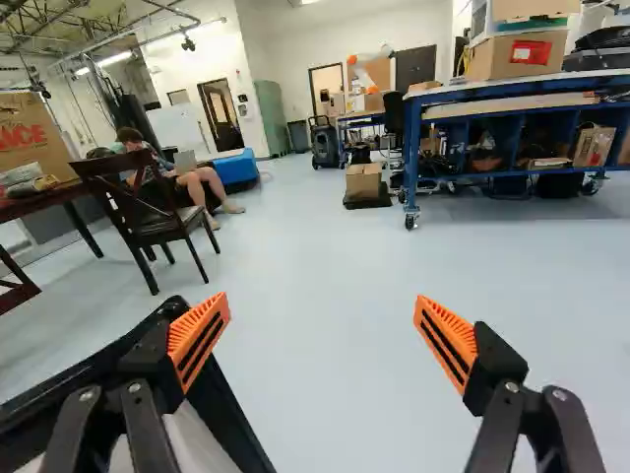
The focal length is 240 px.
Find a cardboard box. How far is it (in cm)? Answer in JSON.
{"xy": [528, 53], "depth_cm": 133.4}
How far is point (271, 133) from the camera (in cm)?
666.3
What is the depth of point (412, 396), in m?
0.844
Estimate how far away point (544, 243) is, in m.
1.579
